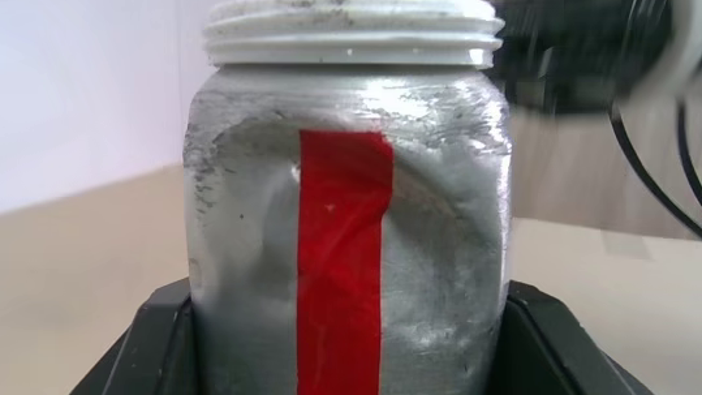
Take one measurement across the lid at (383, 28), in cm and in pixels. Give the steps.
Actual size ~ 4.0 cm
Opposite edges: (205, 27), (498, 30)
Apparent size = sqrt((498 - 205)**2 + (30 - 27)**2) = 293 px
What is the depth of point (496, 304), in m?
0.07
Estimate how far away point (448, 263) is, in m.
0.07
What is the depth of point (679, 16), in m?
0.15
